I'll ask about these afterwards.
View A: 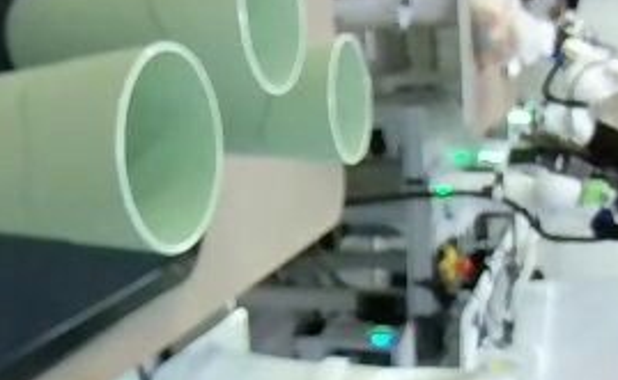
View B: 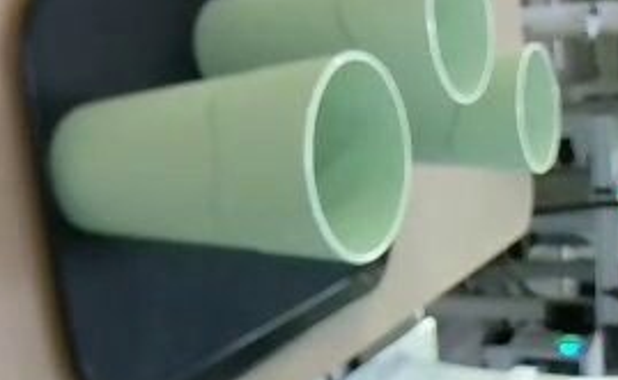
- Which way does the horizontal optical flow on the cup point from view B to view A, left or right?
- Left
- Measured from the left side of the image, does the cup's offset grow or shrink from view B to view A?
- Shrink
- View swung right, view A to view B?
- No
